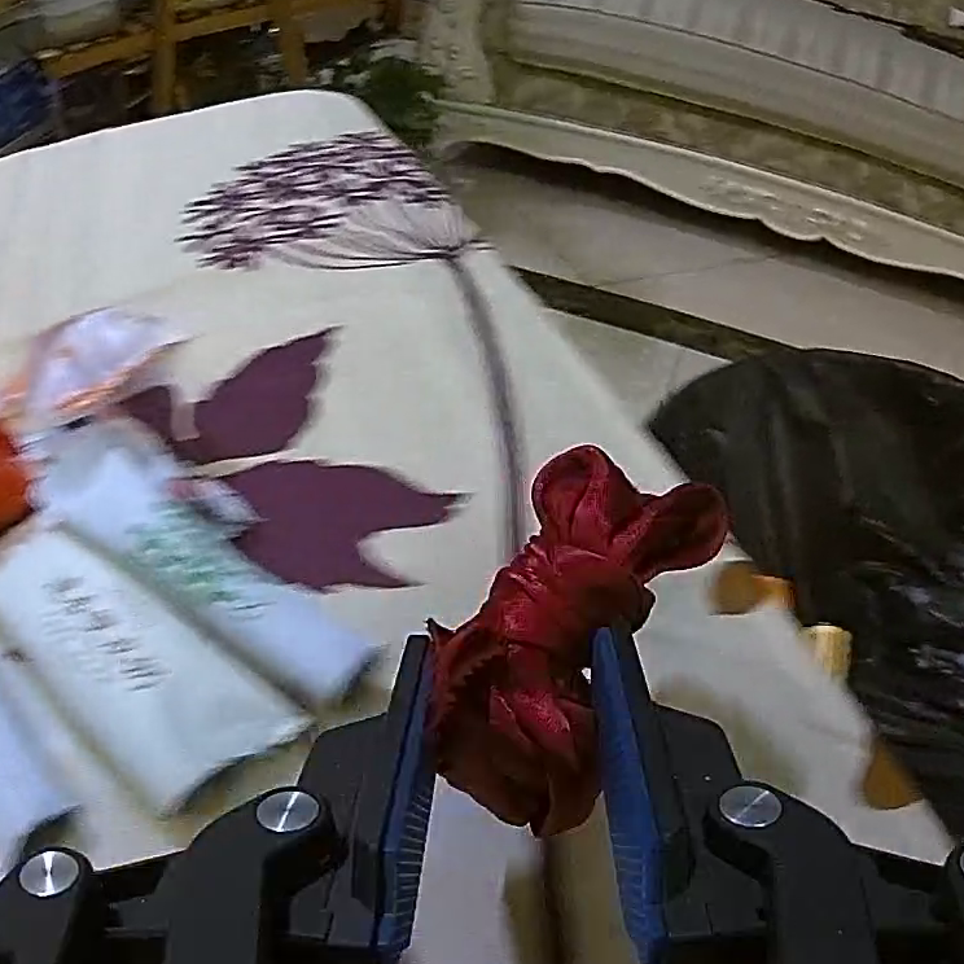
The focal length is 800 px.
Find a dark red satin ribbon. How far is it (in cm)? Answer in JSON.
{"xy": [508, 723], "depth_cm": 10.8}
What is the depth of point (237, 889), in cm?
6.3
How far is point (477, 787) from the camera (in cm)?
11.1
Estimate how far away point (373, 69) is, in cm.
136.3
